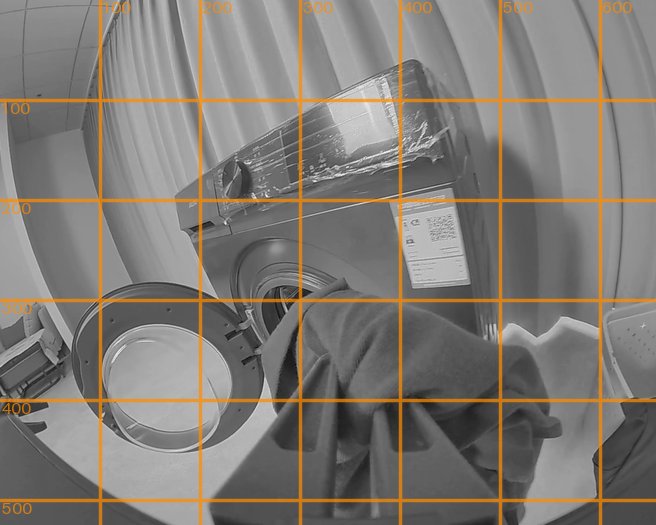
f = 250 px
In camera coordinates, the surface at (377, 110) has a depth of 21.2 cm.
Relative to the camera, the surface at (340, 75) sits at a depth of 70.7 cm.
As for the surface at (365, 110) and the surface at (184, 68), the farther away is the surface at (184, 68).
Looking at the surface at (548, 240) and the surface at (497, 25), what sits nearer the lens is the surface at (497, 25).
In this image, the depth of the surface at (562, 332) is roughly 68.7 cm.
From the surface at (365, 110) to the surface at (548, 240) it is 73.0 cm.
